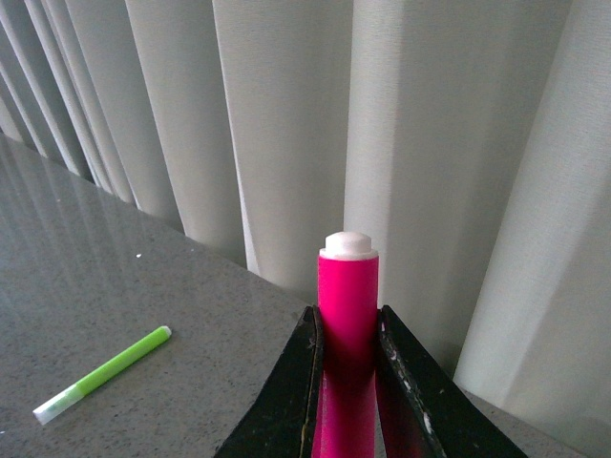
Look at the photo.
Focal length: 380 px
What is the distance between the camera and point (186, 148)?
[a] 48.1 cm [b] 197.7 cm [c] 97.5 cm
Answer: a
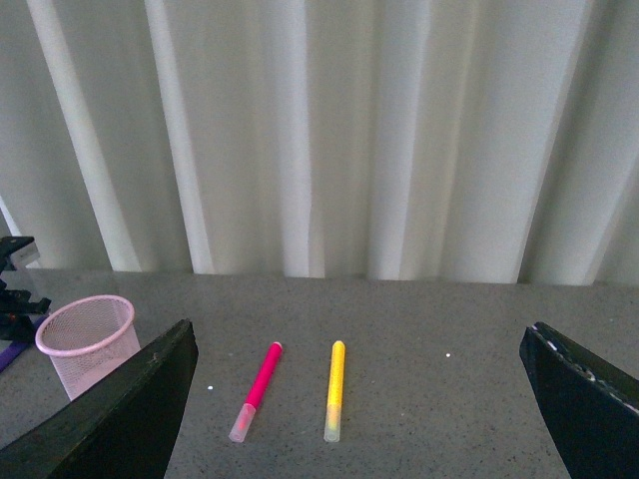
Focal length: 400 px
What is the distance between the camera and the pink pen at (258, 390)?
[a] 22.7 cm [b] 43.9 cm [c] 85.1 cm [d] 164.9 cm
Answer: b
